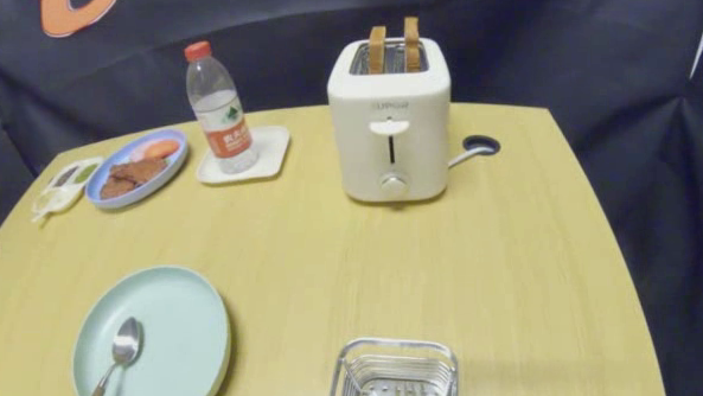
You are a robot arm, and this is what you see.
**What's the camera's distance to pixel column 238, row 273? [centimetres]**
40

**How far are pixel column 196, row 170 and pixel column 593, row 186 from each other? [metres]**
0.77

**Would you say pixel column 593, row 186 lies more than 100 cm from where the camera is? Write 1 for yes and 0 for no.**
0

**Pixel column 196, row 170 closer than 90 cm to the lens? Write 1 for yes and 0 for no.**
1

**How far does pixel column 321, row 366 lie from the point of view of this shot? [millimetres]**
298

